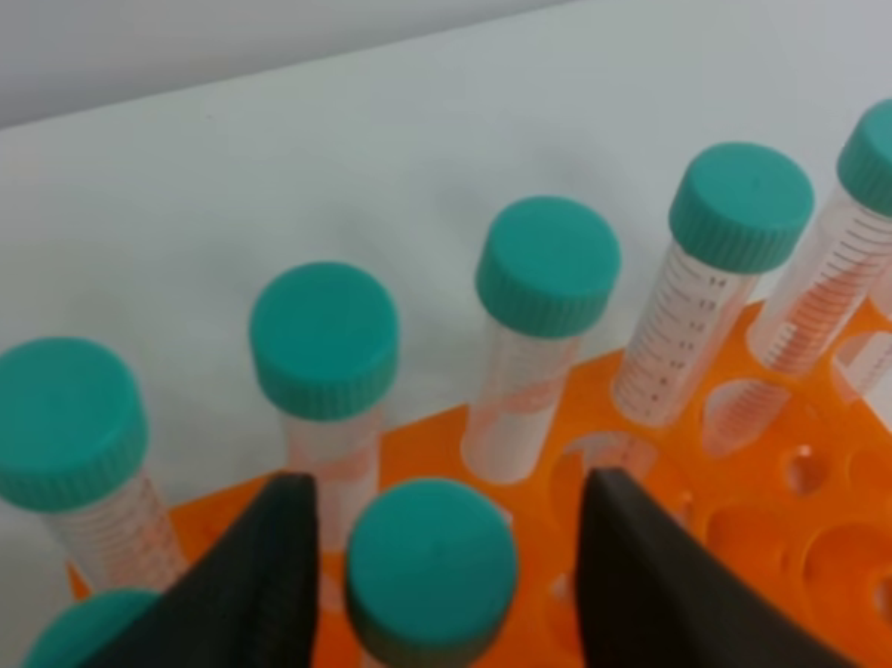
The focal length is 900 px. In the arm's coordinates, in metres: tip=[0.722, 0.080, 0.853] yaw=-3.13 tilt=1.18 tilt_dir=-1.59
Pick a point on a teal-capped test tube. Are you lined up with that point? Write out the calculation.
Teal-capped test tube: at (431, 563)
Spot straight below the gripper: (450, 537)
Gap right in the image ≈ -0.004 m
Gap up in the image ≈ -0.014 m
Image right, in the arm's axes = (cos(yaw), sin(yaw)) = (cos(-3.13), sin(-3.13)) = (-1.000, -0.012)
Image up, in the arm's axes = (-sin(yaw), cos(yaw)) = (0.012, -1.000)
Move = gap right * image right + gap up * image up = -0.004 * (-1.000, -0.012) + (-0.014) * (0.012, -1.000) = (0.004, 0.014) m
Goal = tip + move = (0.722, 0.080) + (0.004, 0.014) = (0.726, 0.094) m
Distance to move = sqrt(0.004^2 + 0.014^2) = 0.015 m
Lined up (within 0.02 m)? 0.015 < 0.02, so yes
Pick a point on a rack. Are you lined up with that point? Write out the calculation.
Rack: at (775, 520)
Spot straight below the gripper: (450, 537)
Gap right in the image ≈ 0.080 m
Gap up in the image ≈ 0.043 m
Image right, in the arm's axes = (cos(yaw), sin(yaw)) = (cos(-3.13), sin(-3.13)) = (-1.000, -0.012)
Image up, in the arm's axes = (-sin(yaw), cos(yaw)) = (0.012, -1.000)
Move = gap right * image right + gap up * image up = 0.080 * (-1.000, -0.012) + 0.043 * (0.012, -1.000) = (-0.079, -0.044) m
Goal = tip + move = (0.722, 0.080) + (-0.079, -0.044) = (0.643, 0.036) m
Distance to move = sqrt((-0.079)^2 + (-0.044)^2) = 0.090 m
Lined up (within 0.02 m)? 0.090 >= 0.02, so no
